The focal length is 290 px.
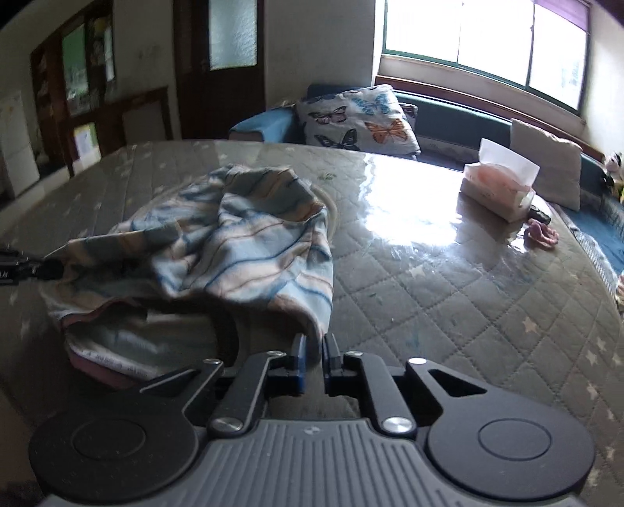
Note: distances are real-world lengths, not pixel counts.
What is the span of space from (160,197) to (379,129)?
4.353ft

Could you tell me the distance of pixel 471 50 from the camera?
5.612 feet

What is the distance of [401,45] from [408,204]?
2480mm

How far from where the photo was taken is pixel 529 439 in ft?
0.135

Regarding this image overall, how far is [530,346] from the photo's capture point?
0.728 ft

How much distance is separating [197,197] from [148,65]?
2.589 meters

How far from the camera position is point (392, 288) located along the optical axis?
28.4 centimetres

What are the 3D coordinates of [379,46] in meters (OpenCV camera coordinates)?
(0.546, -1.806, 1.782)

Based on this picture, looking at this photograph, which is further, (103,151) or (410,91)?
(103,151)

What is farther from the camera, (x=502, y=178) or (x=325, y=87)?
(x=325, y=87)

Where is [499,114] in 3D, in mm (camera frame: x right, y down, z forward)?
(1486, -1238, 1696)

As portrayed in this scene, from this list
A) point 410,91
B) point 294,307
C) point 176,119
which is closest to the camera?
point 294,307

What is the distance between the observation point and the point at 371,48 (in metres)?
1.491

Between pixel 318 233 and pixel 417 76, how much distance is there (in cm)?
244.4

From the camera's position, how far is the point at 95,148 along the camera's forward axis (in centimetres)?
314.5

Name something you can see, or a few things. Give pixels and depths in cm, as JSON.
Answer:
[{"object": "tissue box", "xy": [499, 187], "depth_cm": 40.1}]

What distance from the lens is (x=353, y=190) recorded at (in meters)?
0.453

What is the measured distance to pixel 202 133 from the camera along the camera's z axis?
234.3 cm
